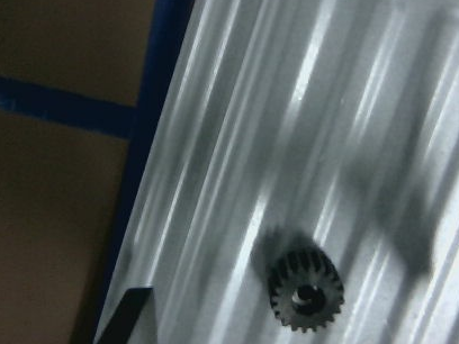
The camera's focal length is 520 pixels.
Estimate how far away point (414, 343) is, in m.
0.164
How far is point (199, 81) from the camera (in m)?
0.150
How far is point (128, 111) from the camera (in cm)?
15.5
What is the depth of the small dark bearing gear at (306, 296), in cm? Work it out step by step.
Actual size ≈ 2.2 cm
Edges: (292, 252), (317, 326)
Size in pixels = sqrt((317 - 292)^2 + (326 - 252)^2) = 78 px
Distance from the camera = focal length * actual size / size in pixels = 520 * 2.2 / 78 = 14.7 cm
